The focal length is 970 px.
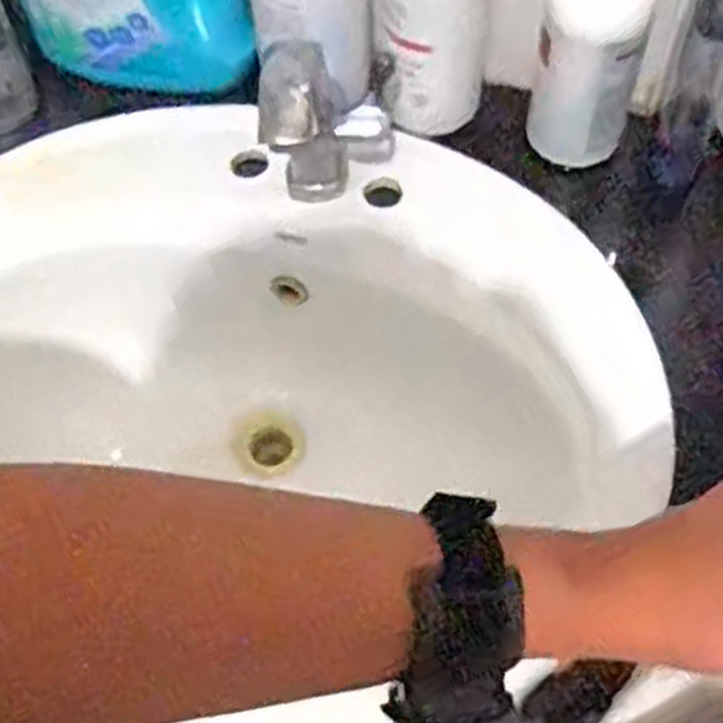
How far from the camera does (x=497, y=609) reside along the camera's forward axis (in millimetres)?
320

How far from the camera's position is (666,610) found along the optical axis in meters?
0.316

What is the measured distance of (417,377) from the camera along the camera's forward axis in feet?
2.270

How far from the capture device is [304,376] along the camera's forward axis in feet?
2.340

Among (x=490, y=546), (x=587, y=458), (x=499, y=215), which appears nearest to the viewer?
(x=490, y=546)

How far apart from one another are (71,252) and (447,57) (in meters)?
0.301

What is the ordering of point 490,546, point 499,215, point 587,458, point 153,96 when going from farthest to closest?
point 153,96
point 499,215
point 587,458
point 490,546

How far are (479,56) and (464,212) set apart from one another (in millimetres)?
128

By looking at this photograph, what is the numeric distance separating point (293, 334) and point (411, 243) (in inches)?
4.27

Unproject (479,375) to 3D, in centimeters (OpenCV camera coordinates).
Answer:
(8.2, 1.0, 67.5)

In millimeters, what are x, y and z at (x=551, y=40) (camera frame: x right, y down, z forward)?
(122, -206, 640)

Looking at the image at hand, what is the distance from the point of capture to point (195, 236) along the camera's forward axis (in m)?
0.703

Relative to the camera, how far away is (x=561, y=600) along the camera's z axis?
0.325 metres

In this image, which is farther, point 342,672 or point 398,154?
point 398,154

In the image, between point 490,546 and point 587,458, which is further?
point 587,458

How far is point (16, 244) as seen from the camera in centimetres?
69.6

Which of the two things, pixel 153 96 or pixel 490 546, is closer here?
pixel 490 546

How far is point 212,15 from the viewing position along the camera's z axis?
722 mm

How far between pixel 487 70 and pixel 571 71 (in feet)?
0.317

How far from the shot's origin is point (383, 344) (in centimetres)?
69.5

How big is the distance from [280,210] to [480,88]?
18.3cm

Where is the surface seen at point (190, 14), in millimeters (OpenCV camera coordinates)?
(-123, -248, 711)

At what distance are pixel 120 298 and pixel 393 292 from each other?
7.81 inches
